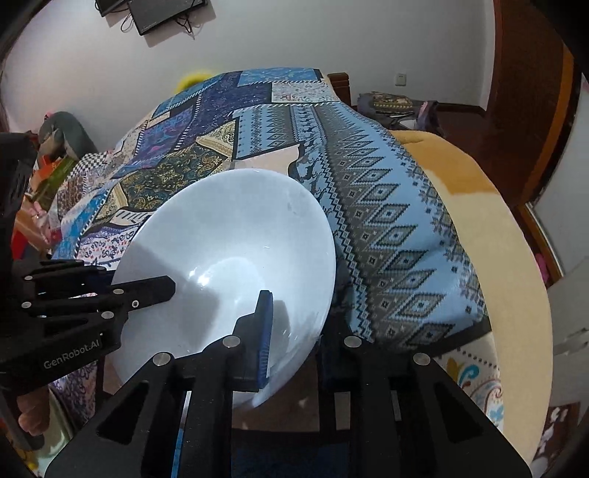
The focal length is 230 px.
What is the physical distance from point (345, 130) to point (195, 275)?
0.197 metres

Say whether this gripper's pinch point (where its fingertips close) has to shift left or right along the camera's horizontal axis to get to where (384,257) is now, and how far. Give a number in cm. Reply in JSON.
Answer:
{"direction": "right", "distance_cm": 4.9}

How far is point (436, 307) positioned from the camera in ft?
0.286

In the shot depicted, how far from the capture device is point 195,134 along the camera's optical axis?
0.379 meters

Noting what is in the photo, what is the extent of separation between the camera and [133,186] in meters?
0.302

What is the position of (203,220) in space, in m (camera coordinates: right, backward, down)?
(-0.063, -0.160, -0.018)

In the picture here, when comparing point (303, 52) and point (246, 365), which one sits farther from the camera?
point (303, 52)

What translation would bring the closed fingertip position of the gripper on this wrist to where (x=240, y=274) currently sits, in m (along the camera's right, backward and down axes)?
(-0.034, -0.026, -0.015)

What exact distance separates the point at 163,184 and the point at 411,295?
1.146 ft

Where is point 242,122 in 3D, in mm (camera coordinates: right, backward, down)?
(-75, -329, -199)

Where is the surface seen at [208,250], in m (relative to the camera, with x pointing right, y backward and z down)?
(-0.061, -0.165, 0.005)

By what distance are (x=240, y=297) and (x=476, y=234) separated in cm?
15.0

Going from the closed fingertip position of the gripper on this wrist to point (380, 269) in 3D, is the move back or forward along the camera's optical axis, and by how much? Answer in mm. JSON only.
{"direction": "back", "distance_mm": 19}

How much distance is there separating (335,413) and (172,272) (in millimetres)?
146

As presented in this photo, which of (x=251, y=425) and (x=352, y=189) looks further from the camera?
(x=352, y=189)

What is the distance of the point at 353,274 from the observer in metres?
0.120

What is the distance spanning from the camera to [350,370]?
66mm

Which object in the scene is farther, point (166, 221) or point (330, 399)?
point (166, 221)

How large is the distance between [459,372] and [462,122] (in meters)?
1.885

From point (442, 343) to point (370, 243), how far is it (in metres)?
0.065

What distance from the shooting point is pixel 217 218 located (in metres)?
0.160

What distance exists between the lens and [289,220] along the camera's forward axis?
131mm

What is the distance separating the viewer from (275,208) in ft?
0.455

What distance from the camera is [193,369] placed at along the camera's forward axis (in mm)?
65

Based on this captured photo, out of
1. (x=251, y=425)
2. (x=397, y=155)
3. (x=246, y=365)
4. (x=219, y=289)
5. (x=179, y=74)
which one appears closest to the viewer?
(x=246, y=365)

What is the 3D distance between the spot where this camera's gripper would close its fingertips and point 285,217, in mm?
53

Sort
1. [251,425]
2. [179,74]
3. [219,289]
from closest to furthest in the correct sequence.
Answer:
[251,425]
[219,289]
[179,74]
